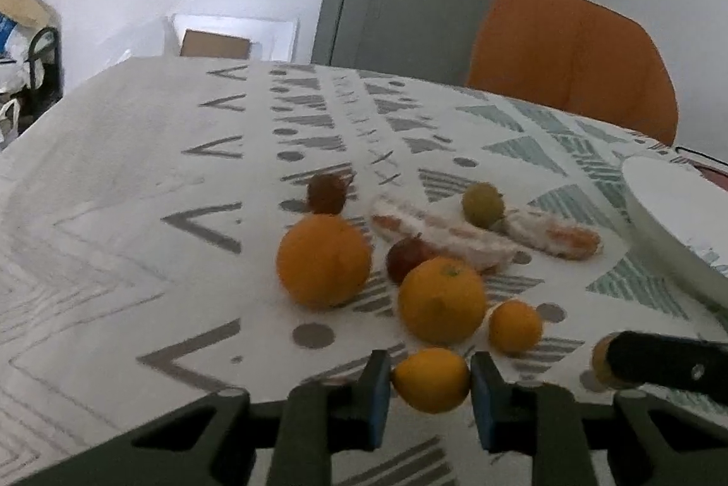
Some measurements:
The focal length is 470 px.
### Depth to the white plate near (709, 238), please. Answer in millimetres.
374 mm

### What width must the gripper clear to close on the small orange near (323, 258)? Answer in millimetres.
40 mm

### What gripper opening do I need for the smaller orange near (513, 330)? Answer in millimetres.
24 mm

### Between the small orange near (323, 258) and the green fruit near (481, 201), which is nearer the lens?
the small orange

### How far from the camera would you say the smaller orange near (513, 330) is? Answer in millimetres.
204 mm

